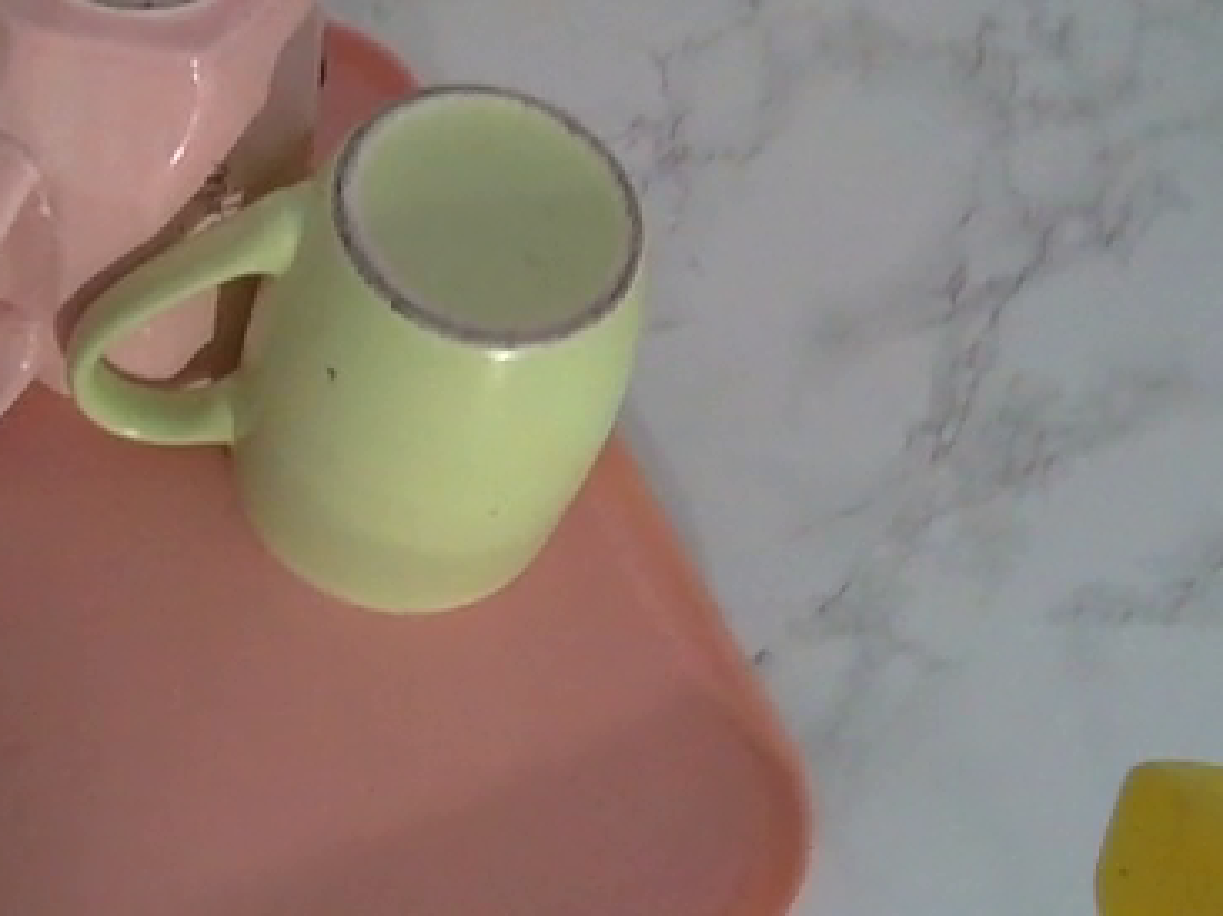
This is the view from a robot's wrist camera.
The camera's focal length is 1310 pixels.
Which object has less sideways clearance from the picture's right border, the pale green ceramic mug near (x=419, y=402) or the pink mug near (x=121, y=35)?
the pale green ceramic mug
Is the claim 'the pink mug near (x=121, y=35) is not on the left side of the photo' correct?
no
